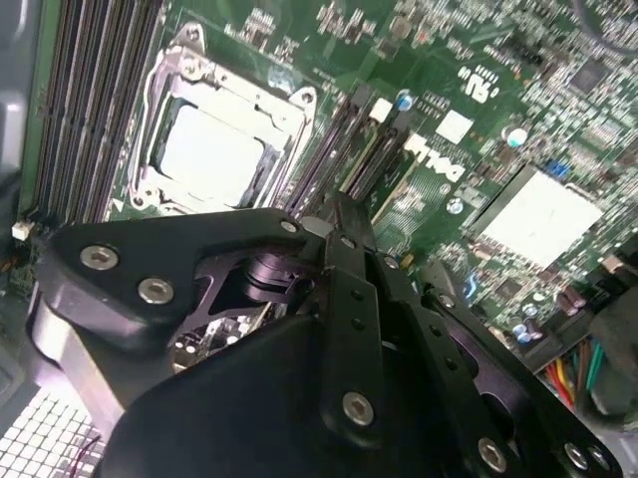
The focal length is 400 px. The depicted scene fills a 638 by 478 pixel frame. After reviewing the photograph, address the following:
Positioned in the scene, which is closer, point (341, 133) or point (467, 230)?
point (341, 133)

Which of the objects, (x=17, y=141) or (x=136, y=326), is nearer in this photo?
(x=136, y=326)

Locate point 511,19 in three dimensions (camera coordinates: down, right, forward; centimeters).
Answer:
(-8.9, 8.0, 16.0)

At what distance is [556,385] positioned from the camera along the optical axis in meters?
0.222

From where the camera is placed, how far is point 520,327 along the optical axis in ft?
0.775

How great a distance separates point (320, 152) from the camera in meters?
0.194

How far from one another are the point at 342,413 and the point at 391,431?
0.014m

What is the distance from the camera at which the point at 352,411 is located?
0.211 feet

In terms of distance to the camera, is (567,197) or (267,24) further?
(567,197)

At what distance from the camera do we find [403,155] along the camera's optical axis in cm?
17.4

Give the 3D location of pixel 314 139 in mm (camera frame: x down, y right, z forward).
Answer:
(-46, -1, 191)

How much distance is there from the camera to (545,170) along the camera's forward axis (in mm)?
191

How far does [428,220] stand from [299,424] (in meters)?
0.165

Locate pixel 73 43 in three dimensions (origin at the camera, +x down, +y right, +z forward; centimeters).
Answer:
(-8.6, -10.9, 17.4)

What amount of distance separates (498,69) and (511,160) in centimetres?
4.4

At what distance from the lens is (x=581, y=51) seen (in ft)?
0.540

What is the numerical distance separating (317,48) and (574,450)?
16.4 centimetres

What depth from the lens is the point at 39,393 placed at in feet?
0.746

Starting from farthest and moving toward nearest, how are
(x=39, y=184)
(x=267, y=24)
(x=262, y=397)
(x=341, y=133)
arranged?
(x=39, y=184) > (x=341, y=133) > (x=267, y=24) > (x=262, y=397)

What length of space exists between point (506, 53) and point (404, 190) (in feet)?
0.247

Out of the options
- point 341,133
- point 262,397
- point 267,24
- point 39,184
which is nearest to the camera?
point 262,397

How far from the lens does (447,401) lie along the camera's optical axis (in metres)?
0.075

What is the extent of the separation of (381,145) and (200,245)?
0.395ft
